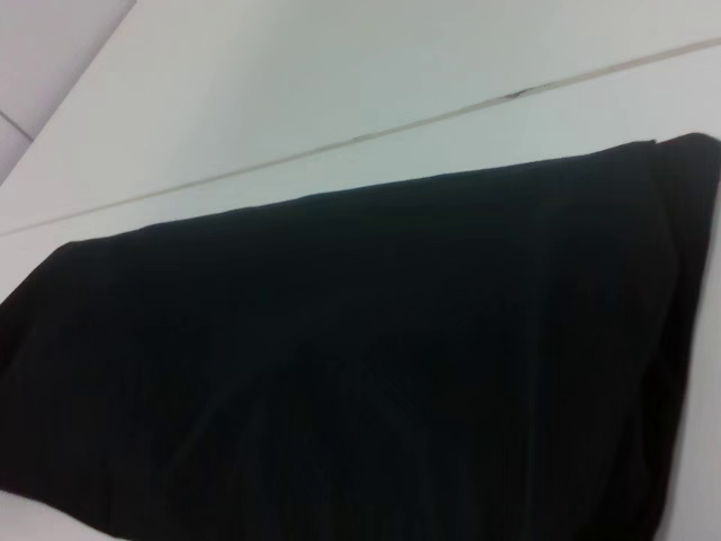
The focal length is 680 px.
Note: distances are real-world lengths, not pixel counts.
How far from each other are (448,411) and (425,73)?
10.45 inches

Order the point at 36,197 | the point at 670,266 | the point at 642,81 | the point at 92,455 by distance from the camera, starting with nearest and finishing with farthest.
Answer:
the point at 670,266 → the point at 642,81 → the point at 92,455 → the point at 36,197

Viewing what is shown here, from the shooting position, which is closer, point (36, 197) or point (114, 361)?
point (114, 361)

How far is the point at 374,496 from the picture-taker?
281 mm

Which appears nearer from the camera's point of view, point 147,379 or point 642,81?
point 642,81

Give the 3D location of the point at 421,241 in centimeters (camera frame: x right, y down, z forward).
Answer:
(2.8, -1.6, 35.2)

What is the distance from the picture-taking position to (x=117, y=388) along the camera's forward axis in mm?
428

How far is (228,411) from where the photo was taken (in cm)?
35.4

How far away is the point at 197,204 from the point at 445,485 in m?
0.34

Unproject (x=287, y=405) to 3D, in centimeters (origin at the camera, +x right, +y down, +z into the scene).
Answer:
(-3.9, 6.5, 33.4)

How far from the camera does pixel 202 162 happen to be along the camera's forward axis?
577 mm

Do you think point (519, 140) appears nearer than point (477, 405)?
No

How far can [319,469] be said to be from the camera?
303 millimetres

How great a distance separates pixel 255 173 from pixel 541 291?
286 mm

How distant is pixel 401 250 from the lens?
0.36 m

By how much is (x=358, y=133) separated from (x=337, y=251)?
0.382 feet

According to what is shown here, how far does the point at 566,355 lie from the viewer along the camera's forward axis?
0.880 feet

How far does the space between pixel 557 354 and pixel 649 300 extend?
1.60 inches

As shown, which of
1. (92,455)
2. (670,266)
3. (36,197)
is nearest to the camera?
(670,266)

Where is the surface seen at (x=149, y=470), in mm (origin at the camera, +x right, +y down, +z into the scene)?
(-115, 104, 364)

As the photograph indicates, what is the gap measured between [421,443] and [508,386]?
4.2cm

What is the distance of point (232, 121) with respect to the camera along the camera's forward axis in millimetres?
594

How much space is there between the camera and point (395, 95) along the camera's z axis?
18.46 inches
